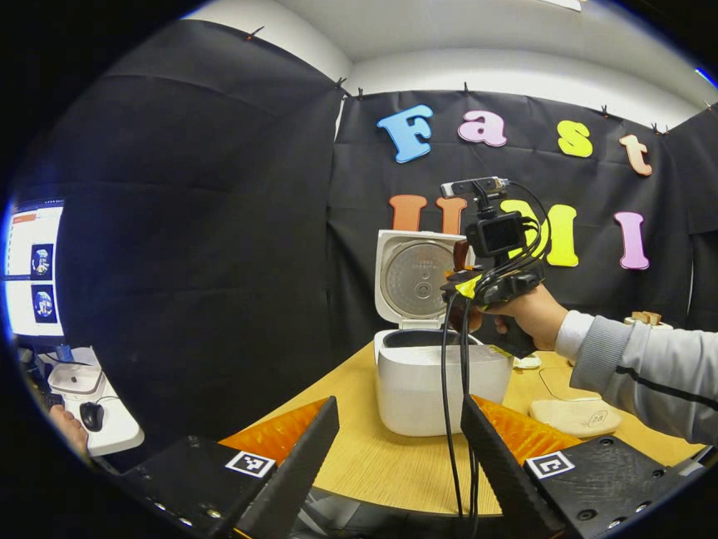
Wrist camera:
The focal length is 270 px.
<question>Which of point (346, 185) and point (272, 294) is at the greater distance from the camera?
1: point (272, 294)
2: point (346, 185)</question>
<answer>2: point (346, 185)</answer>
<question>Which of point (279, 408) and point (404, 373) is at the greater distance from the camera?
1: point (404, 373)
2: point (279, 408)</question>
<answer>2: point (279, 408)</answer>
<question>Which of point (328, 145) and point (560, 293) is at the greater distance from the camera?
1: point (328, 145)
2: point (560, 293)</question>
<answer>1: point (328, 145)</answer>
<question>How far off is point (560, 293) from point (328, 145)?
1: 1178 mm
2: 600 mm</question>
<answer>1: 1178 mm</answer>
